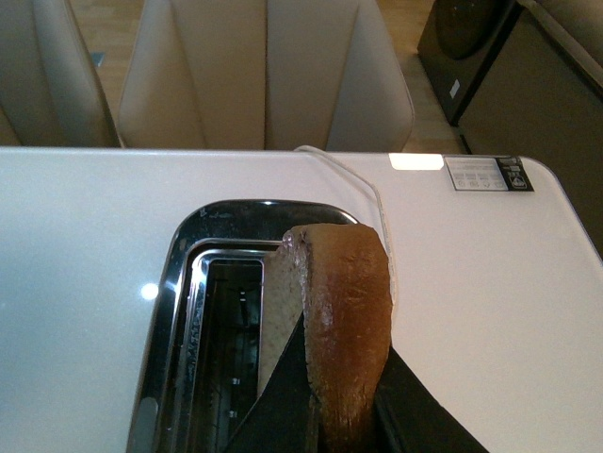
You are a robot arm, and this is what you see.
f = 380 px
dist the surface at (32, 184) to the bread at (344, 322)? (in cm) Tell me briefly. Approximately 59.3cm.
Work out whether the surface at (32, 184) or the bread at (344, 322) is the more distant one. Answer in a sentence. The surface at (32, 184) lies farther out.
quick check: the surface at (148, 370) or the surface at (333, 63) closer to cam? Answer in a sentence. That's the surface at (148, 370).
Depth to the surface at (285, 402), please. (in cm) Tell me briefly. 6.5cm from the camera.
